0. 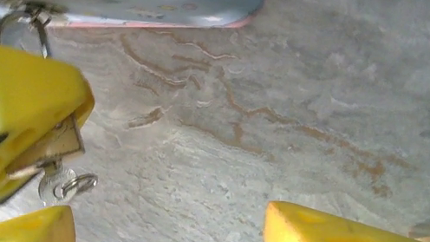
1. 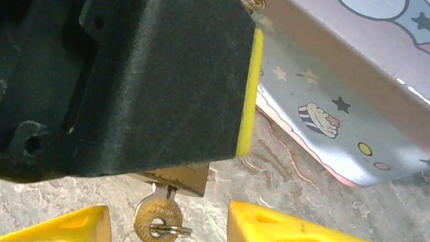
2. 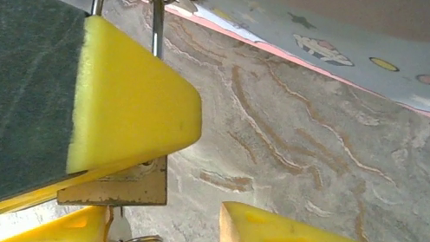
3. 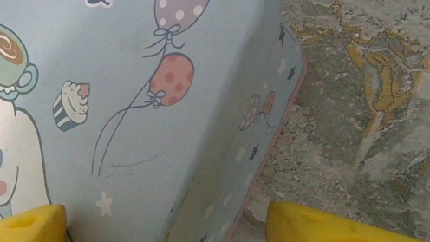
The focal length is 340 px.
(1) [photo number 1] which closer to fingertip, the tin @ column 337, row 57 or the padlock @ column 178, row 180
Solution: The padlock
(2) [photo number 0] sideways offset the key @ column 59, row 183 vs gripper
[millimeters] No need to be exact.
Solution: Left by 42 mm
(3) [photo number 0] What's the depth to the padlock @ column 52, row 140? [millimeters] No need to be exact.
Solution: Around 132 mm
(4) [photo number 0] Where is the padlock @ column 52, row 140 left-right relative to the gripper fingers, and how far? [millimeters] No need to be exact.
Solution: Left by 45 mm
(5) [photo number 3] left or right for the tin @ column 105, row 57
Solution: Left
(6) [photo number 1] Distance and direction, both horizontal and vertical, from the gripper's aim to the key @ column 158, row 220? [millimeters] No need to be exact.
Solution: Left by 3 mm, down by 0 mm
